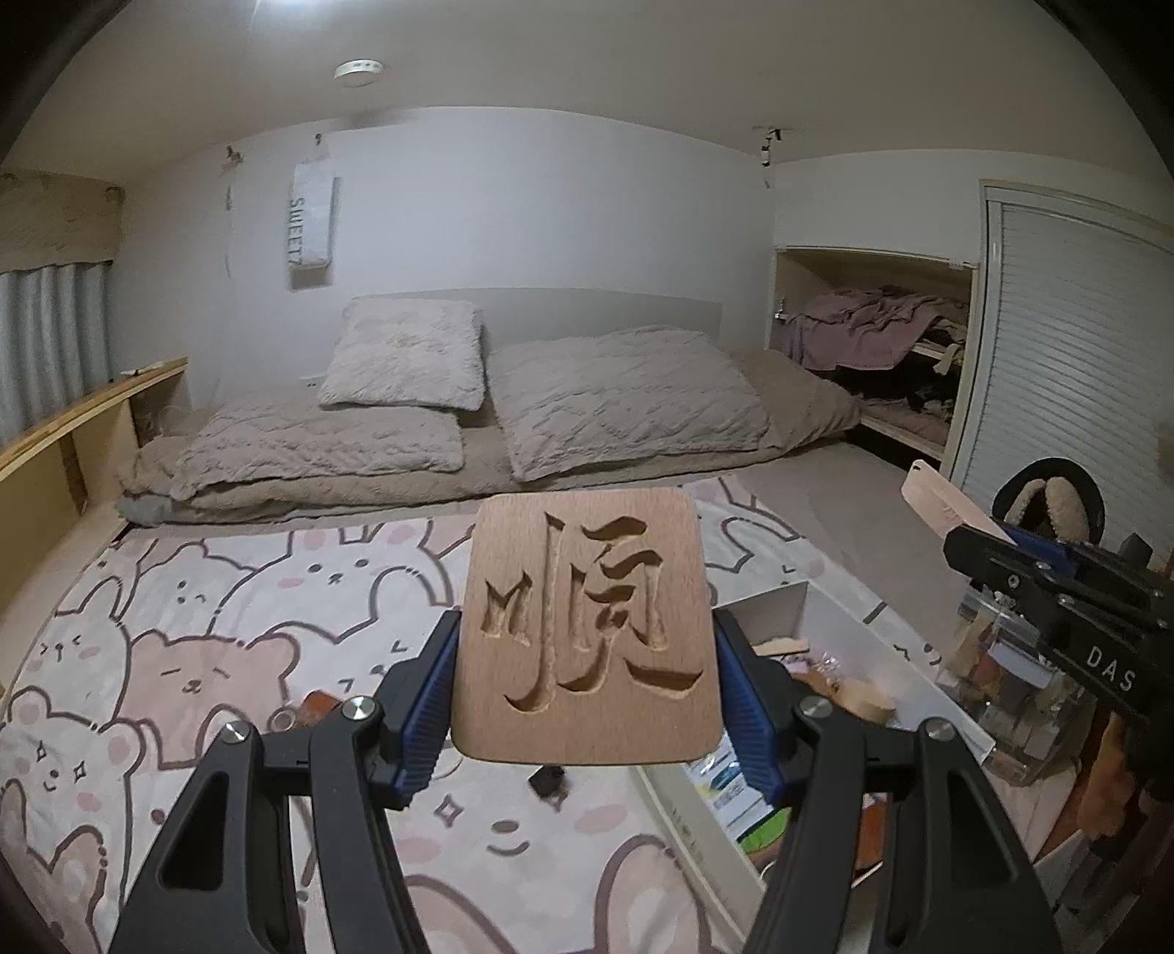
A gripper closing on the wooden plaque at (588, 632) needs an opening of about 2.4 inches.
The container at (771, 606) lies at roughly 18.8 inches from the camera.
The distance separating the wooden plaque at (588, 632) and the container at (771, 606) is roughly 17.4 inches.
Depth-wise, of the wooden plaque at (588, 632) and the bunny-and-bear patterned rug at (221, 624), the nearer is the wooden plaque.
